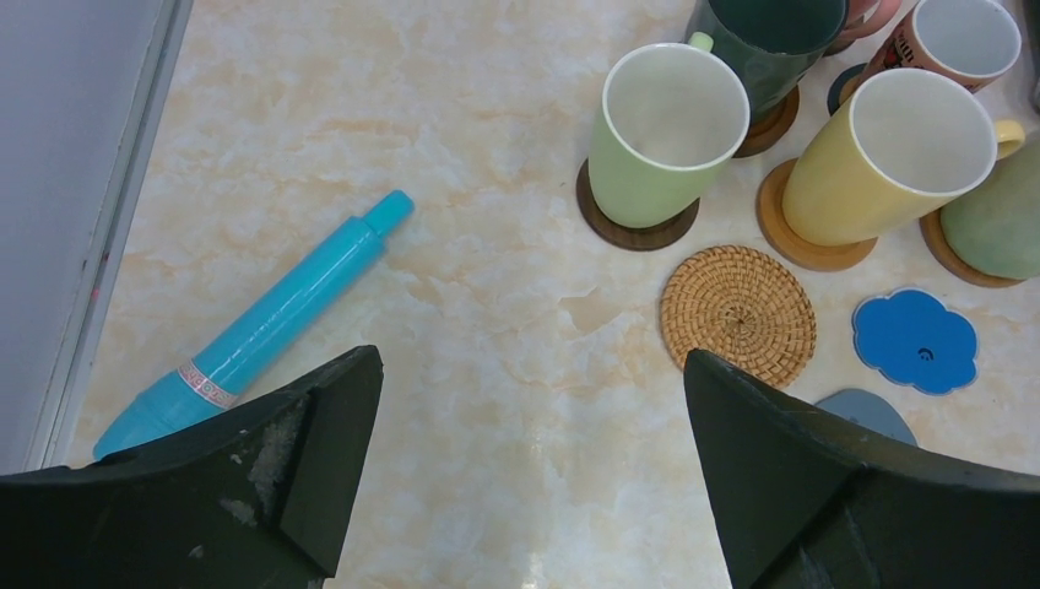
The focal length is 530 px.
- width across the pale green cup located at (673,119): 0.098 m
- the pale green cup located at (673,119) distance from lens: 0.333 m
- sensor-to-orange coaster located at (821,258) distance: 0.374 m
